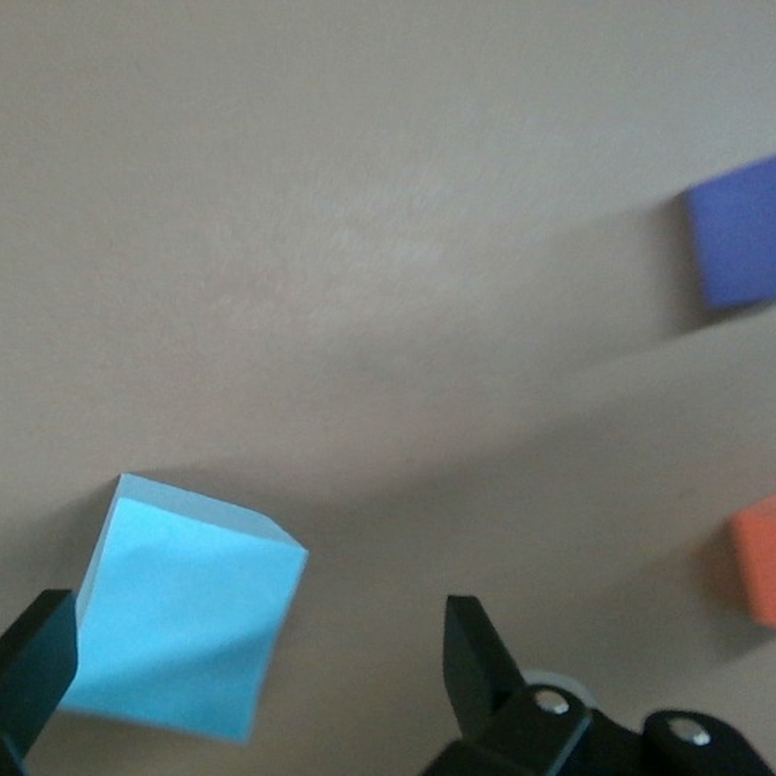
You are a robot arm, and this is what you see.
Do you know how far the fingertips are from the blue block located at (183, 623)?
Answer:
2.9cm
